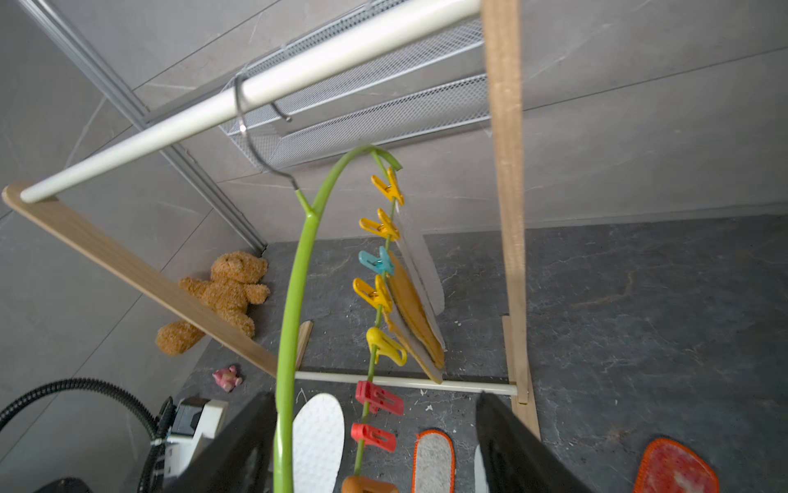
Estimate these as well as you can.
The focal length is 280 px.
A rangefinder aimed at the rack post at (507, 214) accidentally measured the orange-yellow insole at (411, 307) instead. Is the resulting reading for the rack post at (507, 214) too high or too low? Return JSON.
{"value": "too high"}
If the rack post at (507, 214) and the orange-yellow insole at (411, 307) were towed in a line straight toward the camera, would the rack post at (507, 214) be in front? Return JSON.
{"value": "yes"}
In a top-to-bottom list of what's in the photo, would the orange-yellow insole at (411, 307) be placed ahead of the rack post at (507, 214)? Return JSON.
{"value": "no"}
